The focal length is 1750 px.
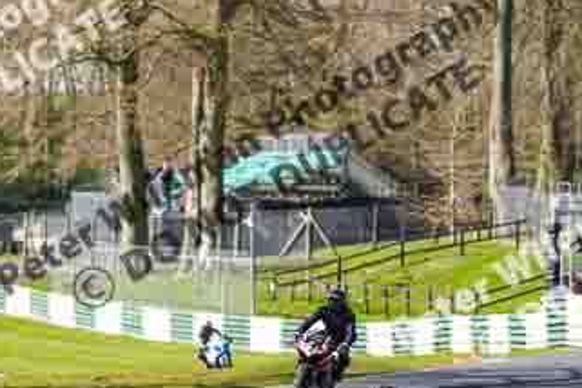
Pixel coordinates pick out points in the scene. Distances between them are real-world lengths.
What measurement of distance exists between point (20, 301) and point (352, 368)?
2038 centimetres

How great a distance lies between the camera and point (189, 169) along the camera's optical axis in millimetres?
58920

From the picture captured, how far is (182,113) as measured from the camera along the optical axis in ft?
191

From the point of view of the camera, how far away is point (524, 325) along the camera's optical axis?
3805 centimetres

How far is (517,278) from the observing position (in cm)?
4802

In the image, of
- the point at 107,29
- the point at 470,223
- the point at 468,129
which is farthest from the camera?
the point at 468,129

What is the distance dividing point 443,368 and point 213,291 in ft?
41.2

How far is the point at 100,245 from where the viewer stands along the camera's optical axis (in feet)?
161

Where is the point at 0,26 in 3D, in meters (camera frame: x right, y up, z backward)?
(-7.90, 4.57, -47.96)

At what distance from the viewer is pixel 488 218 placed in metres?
62.6

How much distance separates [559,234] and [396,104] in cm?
2428

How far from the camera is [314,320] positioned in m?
24.4

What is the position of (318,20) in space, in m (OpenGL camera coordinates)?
(0.76, 4.81, -48.67)

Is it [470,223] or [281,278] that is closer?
[281,278]

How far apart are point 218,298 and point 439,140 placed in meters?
33.6

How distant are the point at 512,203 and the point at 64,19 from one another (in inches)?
587

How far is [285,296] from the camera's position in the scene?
1916 inches

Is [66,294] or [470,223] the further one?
[470,223]

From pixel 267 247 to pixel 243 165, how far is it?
827 inches

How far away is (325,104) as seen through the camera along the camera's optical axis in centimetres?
5429

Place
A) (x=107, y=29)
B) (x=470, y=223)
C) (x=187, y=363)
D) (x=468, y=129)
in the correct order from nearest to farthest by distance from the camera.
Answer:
1. (x=187, y=363)
2. (x=107, y=29)
3. (x=470, y=223)
4. (x=468, y=129)

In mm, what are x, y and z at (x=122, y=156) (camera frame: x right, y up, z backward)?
(-4802, 1060, -50109)
